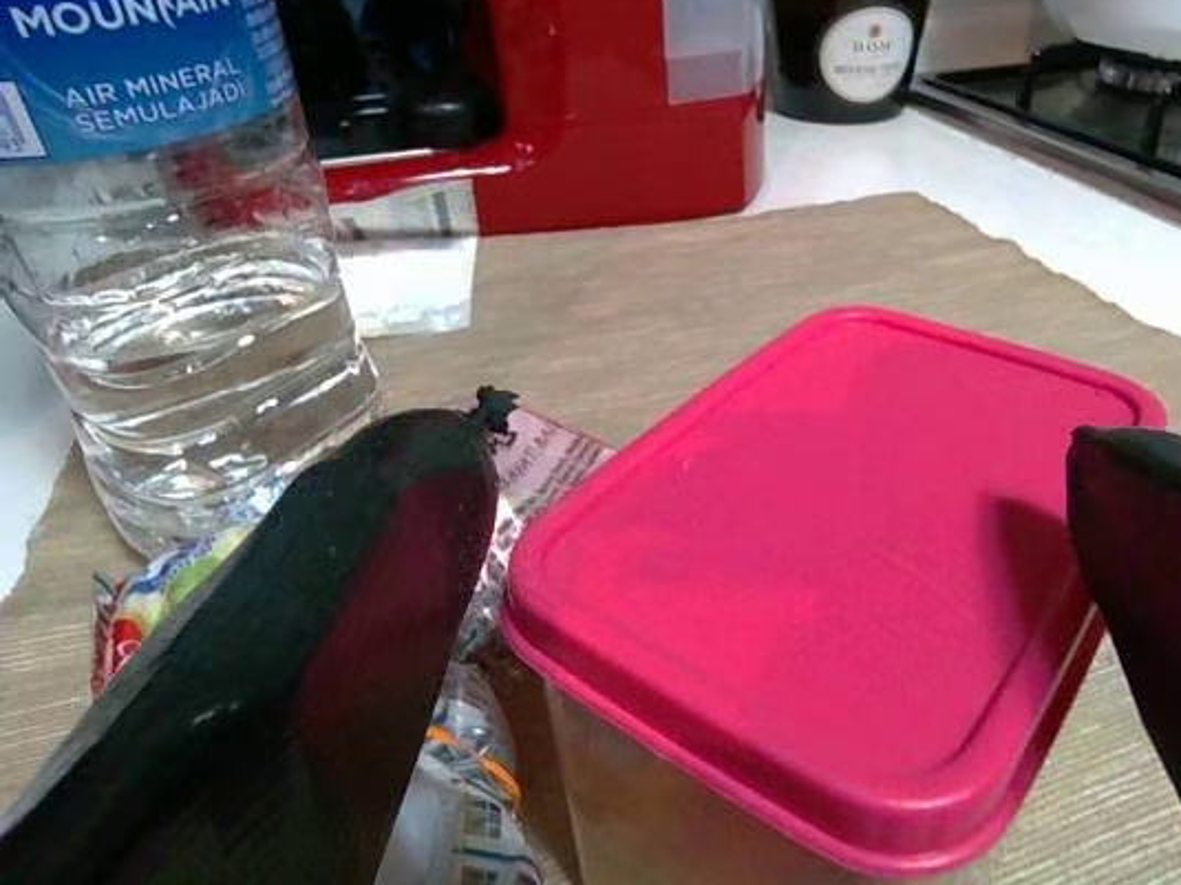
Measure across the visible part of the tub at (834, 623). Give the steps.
Real span ≈ 6.5 cm
Endpoints: (523, 532), (1076, 694)
Span in the image = √((1076 − 523)² + (694 − 532)²) = 576 px
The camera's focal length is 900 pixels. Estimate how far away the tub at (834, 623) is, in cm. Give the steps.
Depth = focal length × real span / span in the image = 900 × 6.5 / 576 = 10.2 cm
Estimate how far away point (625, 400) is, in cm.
26.2
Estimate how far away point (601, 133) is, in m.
0.364
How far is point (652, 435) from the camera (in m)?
0.128
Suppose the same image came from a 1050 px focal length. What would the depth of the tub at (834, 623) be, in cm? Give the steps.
Depth = focal length × real span / span in the image = 1050 × 6.5 / 576 = 11.8 cm
